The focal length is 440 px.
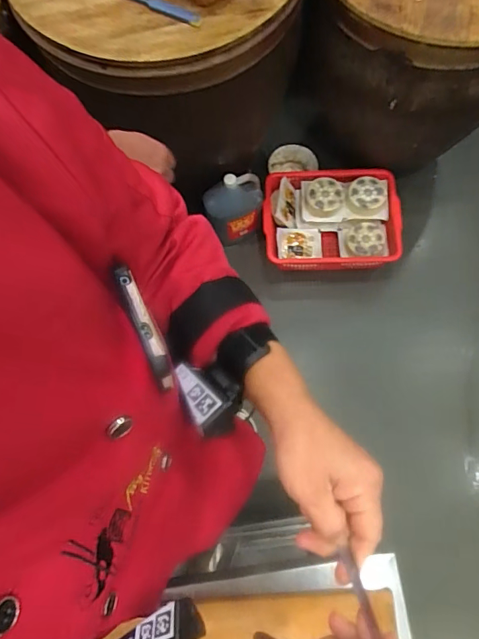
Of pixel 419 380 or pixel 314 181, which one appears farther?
pixel 419 380

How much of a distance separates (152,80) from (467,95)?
80.9cm

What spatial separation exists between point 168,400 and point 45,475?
10.3 cm

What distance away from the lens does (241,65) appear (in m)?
0.997

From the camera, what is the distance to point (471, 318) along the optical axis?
176.9cm

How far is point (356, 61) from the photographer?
3.928 ft

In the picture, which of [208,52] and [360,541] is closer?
[360,541]

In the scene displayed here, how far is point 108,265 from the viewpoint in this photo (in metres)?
0.276

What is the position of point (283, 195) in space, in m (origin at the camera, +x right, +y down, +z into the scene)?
(0.161, -0.438, 1.579)

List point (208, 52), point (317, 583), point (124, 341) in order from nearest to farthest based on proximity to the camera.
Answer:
point (124, 341) → point (317, 583) → point (208, 52)

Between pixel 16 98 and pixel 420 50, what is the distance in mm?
1118

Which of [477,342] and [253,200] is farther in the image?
[477,342]

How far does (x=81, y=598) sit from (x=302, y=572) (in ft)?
1.361

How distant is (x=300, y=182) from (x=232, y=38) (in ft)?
2.239

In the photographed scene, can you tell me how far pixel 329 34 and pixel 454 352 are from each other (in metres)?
1.281

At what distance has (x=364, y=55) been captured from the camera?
45.36 inches

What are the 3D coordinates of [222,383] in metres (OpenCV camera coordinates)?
(-0.013, 0.053, 0.355)

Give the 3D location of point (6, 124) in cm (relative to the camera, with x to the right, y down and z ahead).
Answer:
(-10.7, -9.0, 21.3)

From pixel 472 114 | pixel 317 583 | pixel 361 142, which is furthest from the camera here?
pixel 361 142

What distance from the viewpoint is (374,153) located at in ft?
5.142

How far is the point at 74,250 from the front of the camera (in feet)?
0.816

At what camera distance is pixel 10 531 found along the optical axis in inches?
8.09

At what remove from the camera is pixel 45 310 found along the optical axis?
232mm
